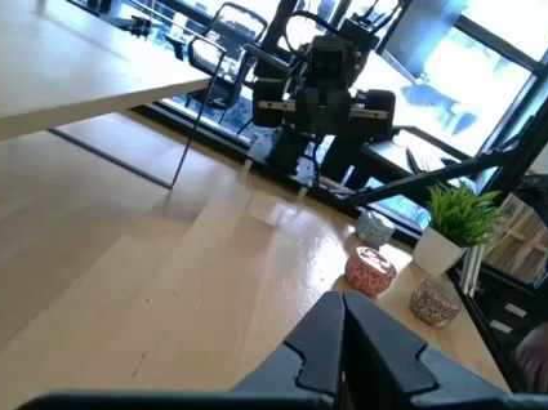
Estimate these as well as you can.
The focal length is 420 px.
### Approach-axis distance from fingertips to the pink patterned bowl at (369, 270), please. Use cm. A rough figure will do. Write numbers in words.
thirty-nine centimetres

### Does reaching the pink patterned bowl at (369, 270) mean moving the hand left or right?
right

